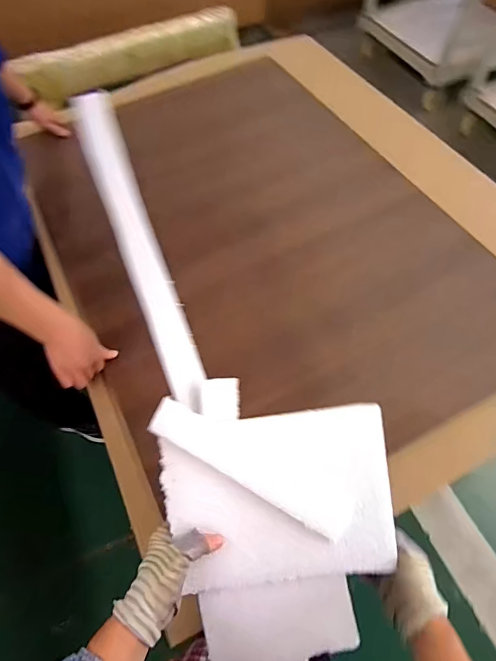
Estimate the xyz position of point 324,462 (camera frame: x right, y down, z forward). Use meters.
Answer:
(0.088, 0.152, 0.489)

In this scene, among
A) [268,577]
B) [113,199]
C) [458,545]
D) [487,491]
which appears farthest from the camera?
[487,491]

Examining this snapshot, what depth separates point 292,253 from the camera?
0.83 meters

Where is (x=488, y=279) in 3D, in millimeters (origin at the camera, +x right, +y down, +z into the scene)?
(408, -87, 718)

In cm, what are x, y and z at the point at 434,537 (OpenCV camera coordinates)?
(59.6, 66.4, 135.7)

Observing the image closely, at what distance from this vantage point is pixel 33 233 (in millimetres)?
932

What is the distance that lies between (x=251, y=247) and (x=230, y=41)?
1172 mm

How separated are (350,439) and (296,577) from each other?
16.9 cm

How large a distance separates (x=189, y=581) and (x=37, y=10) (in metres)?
2.16

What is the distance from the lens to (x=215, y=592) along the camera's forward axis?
481 mm

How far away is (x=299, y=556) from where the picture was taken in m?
0.48

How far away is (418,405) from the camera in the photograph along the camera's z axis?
679mm

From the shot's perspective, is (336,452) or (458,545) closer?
(336,452)

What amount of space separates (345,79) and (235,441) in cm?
118.6

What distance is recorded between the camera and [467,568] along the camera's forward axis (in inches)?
51.35

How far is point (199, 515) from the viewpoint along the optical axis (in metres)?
0.48

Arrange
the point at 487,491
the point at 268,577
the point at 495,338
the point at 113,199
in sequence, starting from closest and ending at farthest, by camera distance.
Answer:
the point at 268,577 → the point at 113,199 → the point at 495,338 → the point at 487,491

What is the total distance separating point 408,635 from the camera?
456 millimetres

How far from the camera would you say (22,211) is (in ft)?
2.71

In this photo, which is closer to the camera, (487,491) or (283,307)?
(283,307)

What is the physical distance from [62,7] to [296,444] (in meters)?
2.17

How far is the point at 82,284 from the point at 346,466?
64.0 cm

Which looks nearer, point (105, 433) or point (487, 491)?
point (105, 433)
